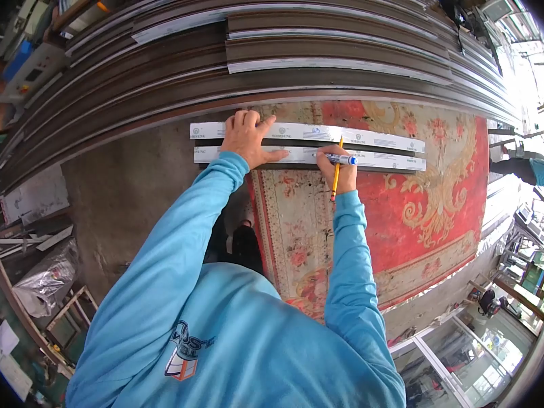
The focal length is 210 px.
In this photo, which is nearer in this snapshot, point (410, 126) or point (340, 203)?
point (340, 203)

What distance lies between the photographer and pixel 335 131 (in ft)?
1.57

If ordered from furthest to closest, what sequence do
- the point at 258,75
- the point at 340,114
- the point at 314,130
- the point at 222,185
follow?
the point at 340,114
the point at 314,130
the point at 258,75
the point at 222,185

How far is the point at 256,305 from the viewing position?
36.4 cm

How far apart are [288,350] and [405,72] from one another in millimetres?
681

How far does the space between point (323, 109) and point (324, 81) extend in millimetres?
94

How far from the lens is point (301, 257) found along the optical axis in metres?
0.61

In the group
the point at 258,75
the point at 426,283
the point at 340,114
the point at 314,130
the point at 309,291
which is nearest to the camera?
the point at 258,75

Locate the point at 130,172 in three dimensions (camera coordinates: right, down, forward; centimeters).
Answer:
(-93.5, -20.2, 113.6)

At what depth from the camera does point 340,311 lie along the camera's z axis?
1.223 ft

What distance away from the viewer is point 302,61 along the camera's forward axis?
1.198ft

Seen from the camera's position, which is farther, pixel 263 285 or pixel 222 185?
pixel 263 285

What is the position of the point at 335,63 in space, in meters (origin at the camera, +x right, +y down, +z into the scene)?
(0.147, -0.319, 0.382)

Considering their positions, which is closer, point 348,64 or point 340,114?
point 348,64

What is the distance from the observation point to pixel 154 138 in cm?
109.8

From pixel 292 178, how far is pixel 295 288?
35.0cm

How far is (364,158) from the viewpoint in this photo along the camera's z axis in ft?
1.64

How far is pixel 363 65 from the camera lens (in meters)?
0.38

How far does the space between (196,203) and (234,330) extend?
0.683 feet

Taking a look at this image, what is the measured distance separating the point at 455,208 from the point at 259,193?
858mm

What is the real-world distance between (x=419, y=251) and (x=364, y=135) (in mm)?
544

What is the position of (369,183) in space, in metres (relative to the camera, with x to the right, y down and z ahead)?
(0.295, -0.060, 0.579)

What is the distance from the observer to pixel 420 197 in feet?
2.01
